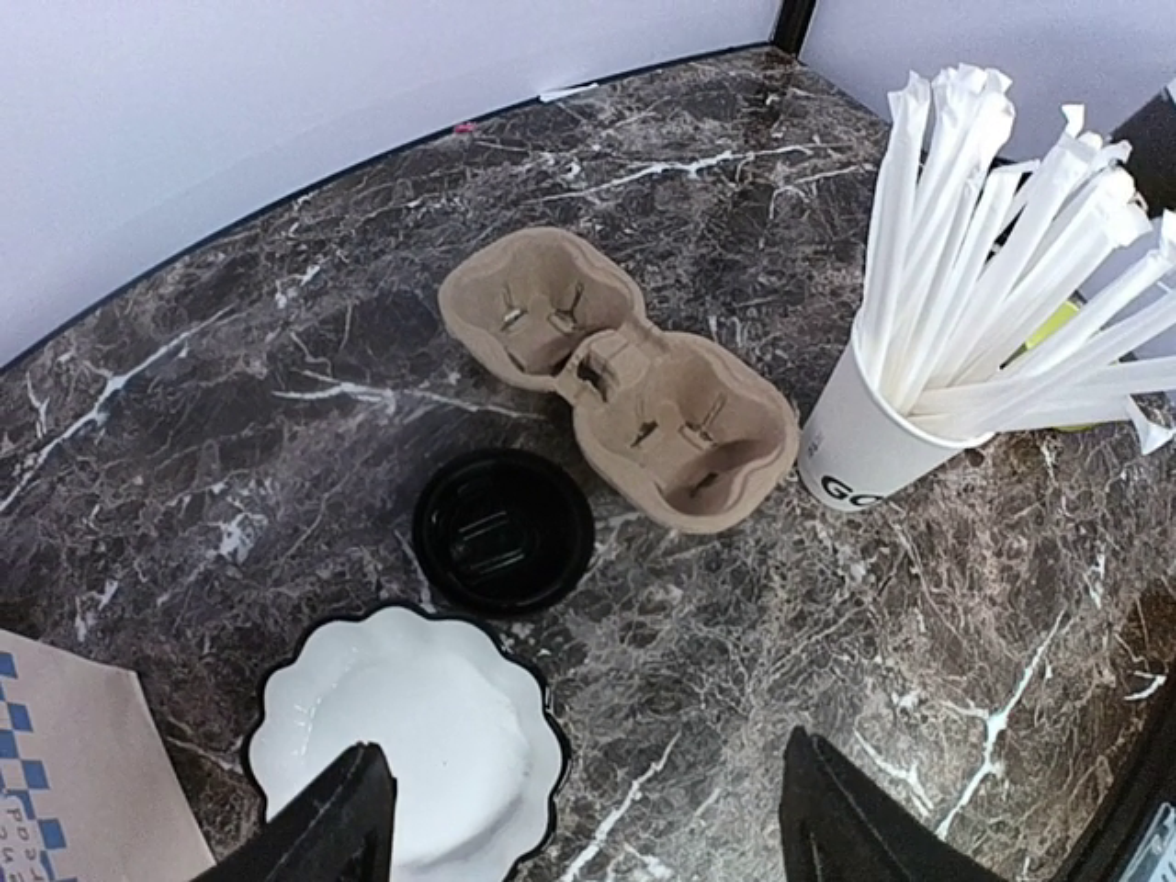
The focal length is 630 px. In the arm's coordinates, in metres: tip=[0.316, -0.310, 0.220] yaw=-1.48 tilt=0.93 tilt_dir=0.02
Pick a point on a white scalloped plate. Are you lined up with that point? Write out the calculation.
White scalloped plate: pixel (407, 680)
Going straight down, the gripper lands at: (552, 771)
Gap right in the picture ≈ -0.068 m
Gap up in the picture ≈ 0.040 m
Picture right, in the arm's axes = (cos(yaw), sin(yaw)) = (cos(-1.48), sin(-1.48)) = (0.091, -0.996)
Picture up, in the arm's axes = (-sin(yaw), cos(yaw)) = (0.996, 0.091)
Move = gap right × picture right + gap up × picture up = -0.068 × (0.091, -0.996) + 0.040 × (0.996, 0.091) = (0.034, 0.071) m
Goal = tip + move = (0.316, -0.310) + (0.034, 0.071) = (0.350, -0.239) m
Distance to move = √(0.034² + 0.071²) = 0.079 m
Lined up (within 0.02 m)? 0.079 ≥ 0.02, so no
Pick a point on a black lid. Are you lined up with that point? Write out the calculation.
Black lid: pixel (504, 531)
Going straight down, the gripper lands at: (552, 771)
Gap right in the picture ≈ -0.023 m
Gap up in the picture ≈ 0.120 m
Picture right, in the arm's axes = (cos(yaw), sin(yaw)) = (cos(-1.48), sin(-1.48)) = (0.091, -0.996)
Picture up, in the arm's axes = (-sin(yaw), cos(yaw)) = (0.996, 0.091)
Move = gap right × picture right + gap up × picture up = -0.023 × (0.091, -0.996) + 0.120 × (0.996, 0.091) = (0.117, 0.034) m
Goal = tip + move = (0.316, -0.310) + (0.117, 0.034) = (0.433, -0.276) m
Distance to move = √(0.117² + 0.034²) = 0.122 m
Lined up (within 0.02 m)? 0.122 ≥ 0.02, so no
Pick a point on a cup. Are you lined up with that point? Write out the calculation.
Cup: pixel (864, 451)
Going straight down, the gripper lands at: (552, 771)
Gap right in the picture ≈ 0.150 m
Gap up in the picture ≈ 0.137 m
Picture right, in the arm's axes = (cos(yaw), sin(yaw)) = (cos(-1.48), sin(-1.48)) = (0.091, -0.996)
Picture up, in the arm's axes = (-sin(yaw), cos(yaw)) = (0.996, 0.091)
Move = gap right × picture right + gap up × picture up = 0.150 × (0.091, -0.996) + 0.137 × (0.996, 0.091) = (0.150, -0.137) m
Goal = tip + move = (0.316, -0.310) + (0.150, -0.137) = (0.466, -0.447) m
Distance to move = √(0.150² + (-0.137)²) = 0.203 m
Lined up (within 0.02 m)? 0.203 ≥ 0.02, so no
